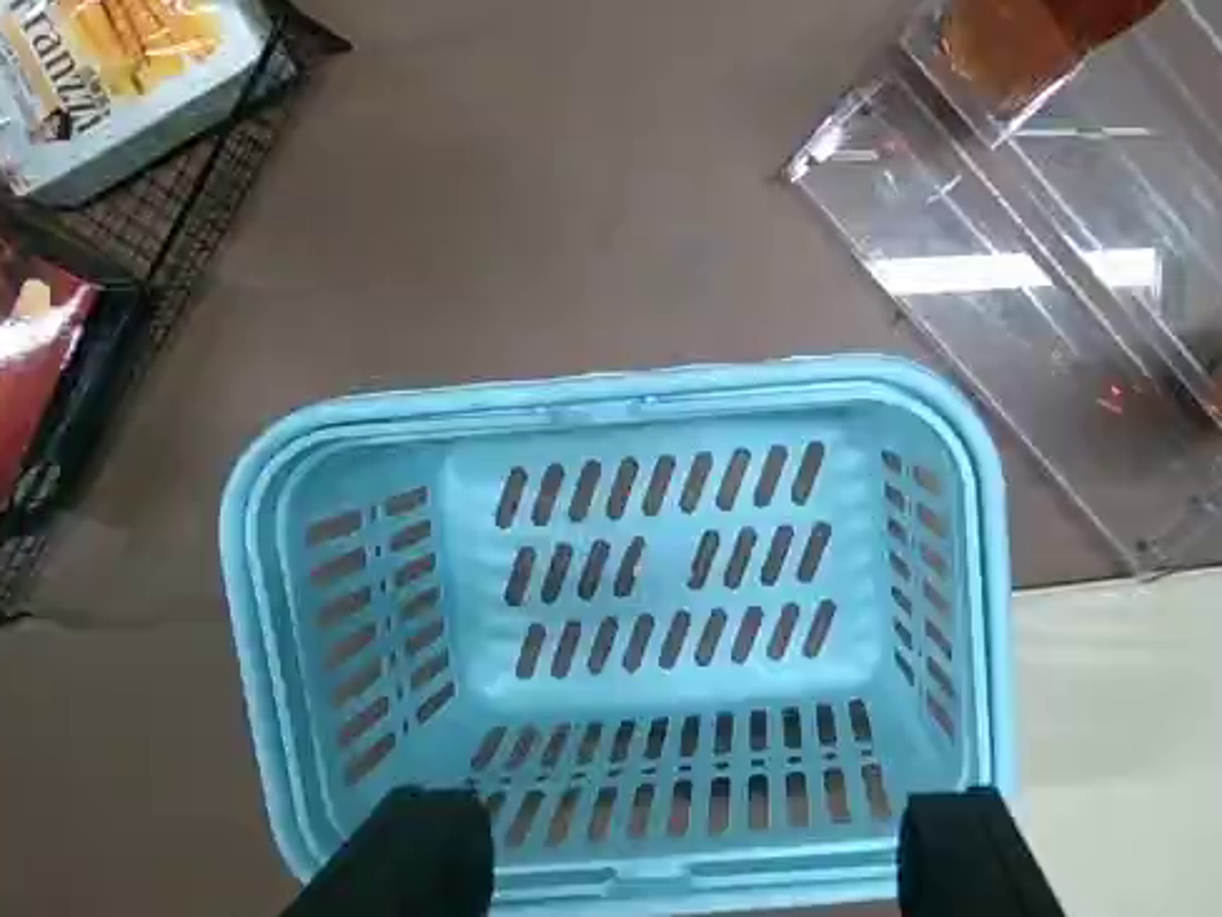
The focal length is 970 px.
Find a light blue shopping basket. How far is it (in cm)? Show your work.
Pixel: (614, 412)
Opposite edges: (241, 674), (1012, 616)
Size in the image = sqrt((1012 - 241)**2 + (674 - 616)**2) = 773 px
Actual size ~ 32.3 cm
Depth = focal length * actual size / size in the image = 970 * 32.3 / 773 = 40.5 cm
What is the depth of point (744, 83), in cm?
53.4
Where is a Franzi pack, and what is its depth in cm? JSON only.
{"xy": [116, 8], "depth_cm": 48.3}
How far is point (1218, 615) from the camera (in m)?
0.578
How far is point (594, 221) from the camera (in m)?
0.548
